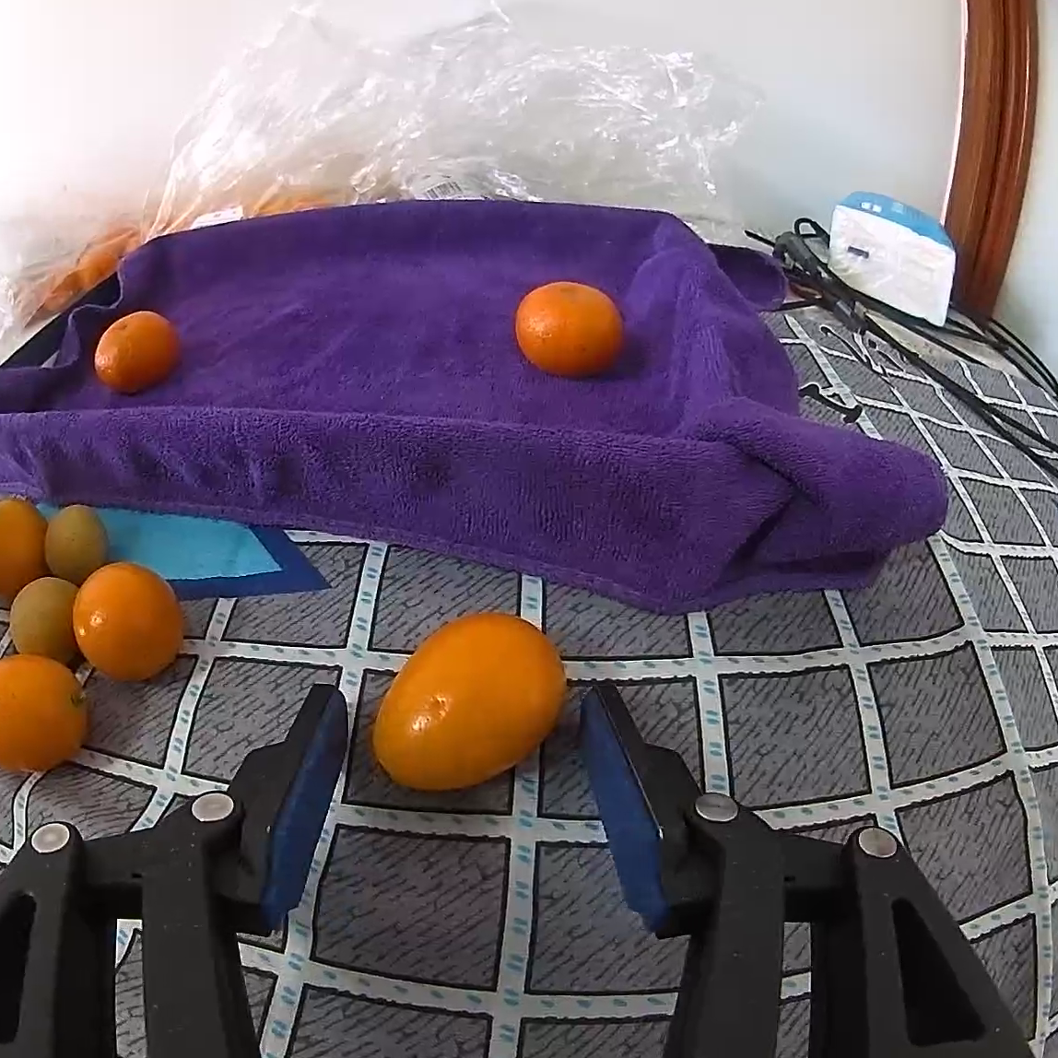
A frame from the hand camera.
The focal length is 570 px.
direct distance the smooth egg-shaped orange fruit near (x=469, y=701)–the grey grid-patterned tablecloth near (x=822, y=729): 85 millimeters
the smooth egg-shaped orange fruit near (x=469, y=701) - width: 41 millimeters
